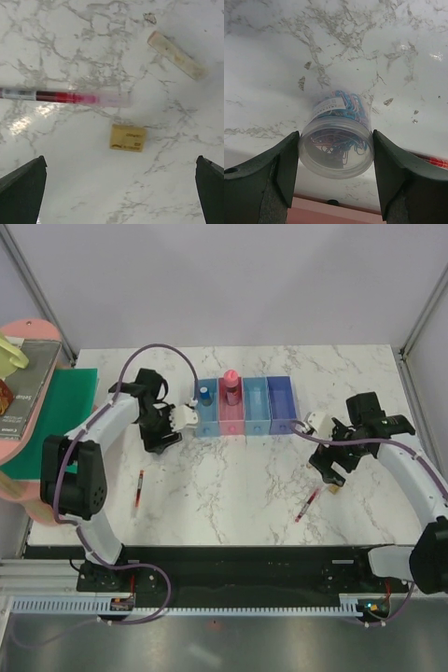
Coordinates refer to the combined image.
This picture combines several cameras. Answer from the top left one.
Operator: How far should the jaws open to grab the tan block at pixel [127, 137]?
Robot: From the image, the width of the tan block at pixel [127, 137] is estimated at 33 millimetres.
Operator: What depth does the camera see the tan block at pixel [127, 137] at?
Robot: Looking through the camera, the tan block at pixel [127, 137] is about 253 millimetres away.
